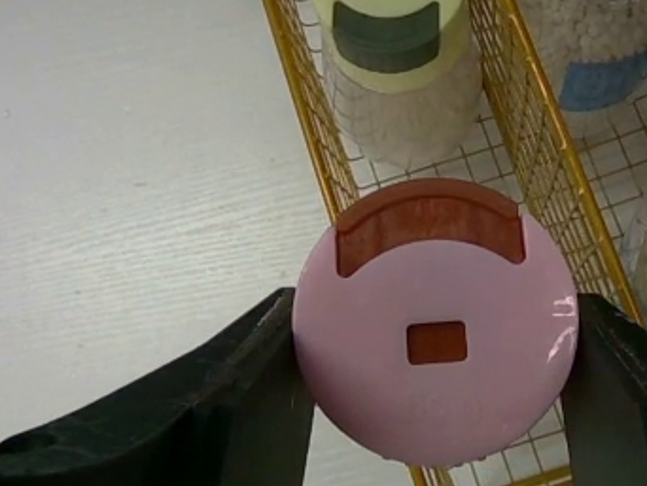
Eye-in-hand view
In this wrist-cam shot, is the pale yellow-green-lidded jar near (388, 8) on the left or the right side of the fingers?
Left.

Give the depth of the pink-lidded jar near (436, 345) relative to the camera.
119 millimetres.

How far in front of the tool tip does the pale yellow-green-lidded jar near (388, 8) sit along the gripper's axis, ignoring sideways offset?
101 millimetres.

